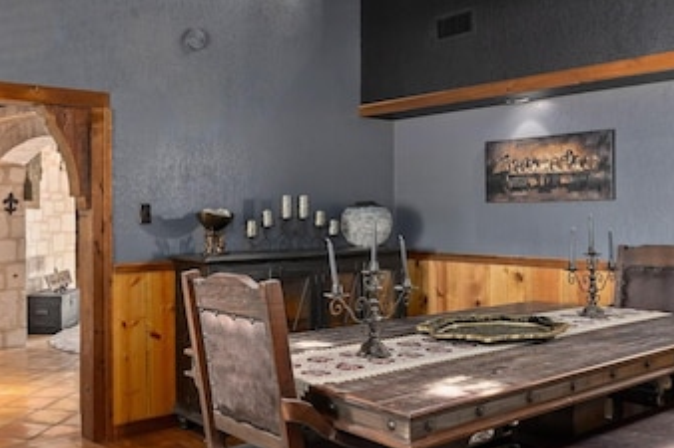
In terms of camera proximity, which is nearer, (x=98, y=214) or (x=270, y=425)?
(x=270, y=425)

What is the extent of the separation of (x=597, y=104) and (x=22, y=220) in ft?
17.9

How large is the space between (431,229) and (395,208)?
37cm

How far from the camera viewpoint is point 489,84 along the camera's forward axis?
15.1 ft

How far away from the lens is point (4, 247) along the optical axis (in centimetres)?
685

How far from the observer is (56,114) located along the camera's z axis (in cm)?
397

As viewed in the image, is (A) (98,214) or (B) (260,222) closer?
(A) (98,214)

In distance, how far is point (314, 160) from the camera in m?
5.18

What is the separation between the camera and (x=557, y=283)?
15.5 feet

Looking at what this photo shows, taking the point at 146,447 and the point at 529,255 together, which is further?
the point at 529,255

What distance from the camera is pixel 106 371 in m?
4.11

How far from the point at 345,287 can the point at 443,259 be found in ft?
3.50

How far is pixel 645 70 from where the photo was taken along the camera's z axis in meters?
3.93

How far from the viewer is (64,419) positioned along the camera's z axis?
4455 mm

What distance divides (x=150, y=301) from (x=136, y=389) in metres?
0.52

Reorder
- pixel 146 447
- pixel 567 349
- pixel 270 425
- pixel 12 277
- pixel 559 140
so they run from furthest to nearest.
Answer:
pixel 12 277
pixel 559 140
pixel 146 447
pixel 567 349
pixel 270 425

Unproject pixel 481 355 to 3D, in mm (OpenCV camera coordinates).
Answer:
(510, 470, 2628)

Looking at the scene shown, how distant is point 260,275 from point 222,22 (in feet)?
5.56

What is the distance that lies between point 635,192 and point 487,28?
134cm

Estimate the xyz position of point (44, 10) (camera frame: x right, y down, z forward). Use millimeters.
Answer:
(-1626, -1186, 3894)

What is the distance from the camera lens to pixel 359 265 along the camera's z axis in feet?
15.6

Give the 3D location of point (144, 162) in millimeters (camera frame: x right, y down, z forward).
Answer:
(-1169, -374, 4296)

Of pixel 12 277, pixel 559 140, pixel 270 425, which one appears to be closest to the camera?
pixel 270 425
